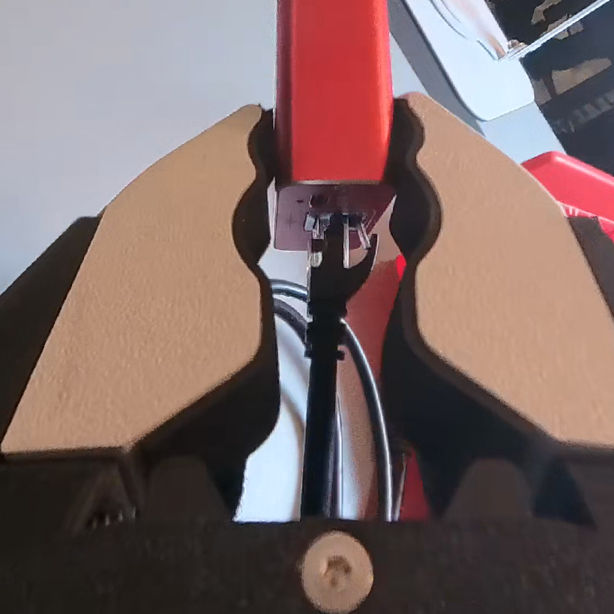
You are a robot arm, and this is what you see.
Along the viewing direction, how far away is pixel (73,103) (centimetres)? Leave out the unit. 22.2
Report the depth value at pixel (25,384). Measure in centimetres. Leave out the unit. 7.5
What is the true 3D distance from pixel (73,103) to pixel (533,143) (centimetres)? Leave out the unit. 41.7
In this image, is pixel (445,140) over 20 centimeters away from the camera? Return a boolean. False
